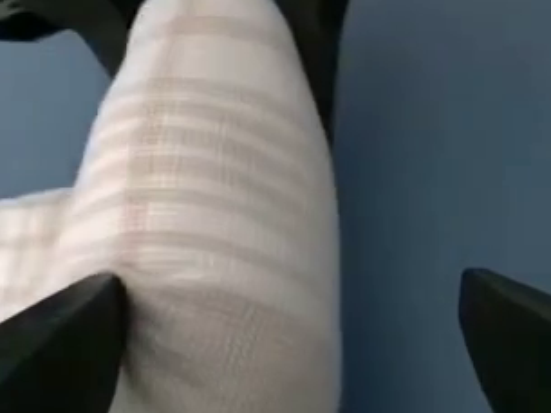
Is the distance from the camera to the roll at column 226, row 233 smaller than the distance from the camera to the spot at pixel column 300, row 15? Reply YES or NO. YES.
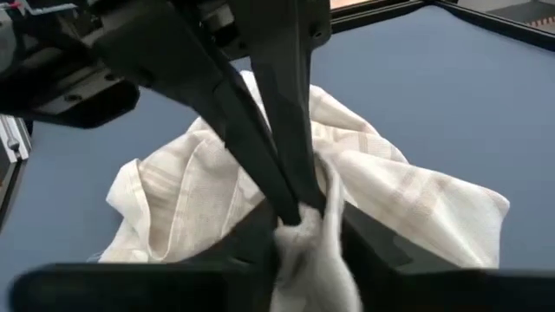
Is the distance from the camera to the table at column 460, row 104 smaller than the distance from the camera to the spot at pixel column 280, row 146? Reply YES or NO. NO.
